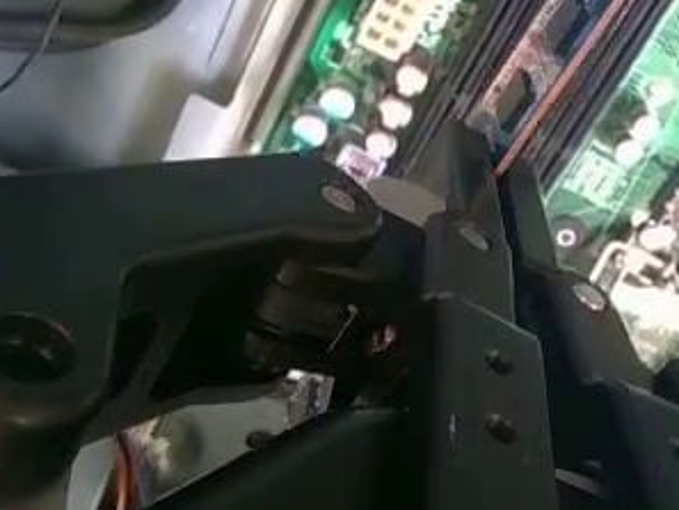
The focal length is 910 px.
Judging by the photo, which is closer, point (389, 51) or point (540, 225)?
point (540, 225)

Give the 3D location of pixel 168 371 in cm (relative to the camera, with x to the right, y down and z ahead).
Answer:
(-1.8, 1.2, 10.1)

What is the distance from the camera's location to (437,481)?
7.3 cm

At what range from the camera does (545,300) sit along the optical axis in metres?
0.118

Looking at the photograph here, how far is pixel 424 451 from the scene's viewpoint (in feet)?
0.255

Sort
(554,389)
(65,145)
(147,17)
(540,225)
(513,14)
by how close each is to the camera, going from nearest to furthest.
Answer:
(554,389), (540,225), (513,14), (147,17), (65,145)

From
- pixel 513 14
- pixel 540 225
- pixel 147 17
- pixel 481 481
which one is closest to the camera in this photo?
pixel 481 481

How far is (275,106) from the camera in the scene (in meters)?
0.224

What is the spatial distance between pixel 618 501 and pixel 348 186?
2.02 inches

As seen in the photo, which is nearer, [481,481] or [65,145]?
[481,481]

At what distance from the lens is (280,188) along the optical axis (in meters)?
0.108

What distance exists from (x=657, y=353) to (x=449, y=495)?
19.7cm

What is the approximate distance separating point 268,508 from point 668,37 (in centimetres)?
16.8

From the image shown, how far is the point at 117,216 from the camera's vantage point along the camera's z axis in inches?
3.55

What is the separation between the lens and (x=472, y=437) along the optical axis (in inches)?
3.11

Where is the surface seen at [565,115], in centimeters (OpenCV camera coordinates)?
(5.4, -3.3, 20.8)

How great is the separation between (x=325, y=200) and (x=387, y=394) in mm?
25

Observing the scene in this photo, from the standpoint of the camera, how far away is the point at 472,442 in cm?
7.8

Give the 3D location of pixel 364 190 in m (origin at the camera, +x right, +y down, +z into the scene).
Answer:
(0.003, -0.008, 0.117)

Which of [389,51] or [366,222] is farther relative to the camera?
[389,51]

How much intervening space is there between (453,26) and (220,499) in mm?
154

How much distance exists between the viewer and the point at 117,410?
94 mm
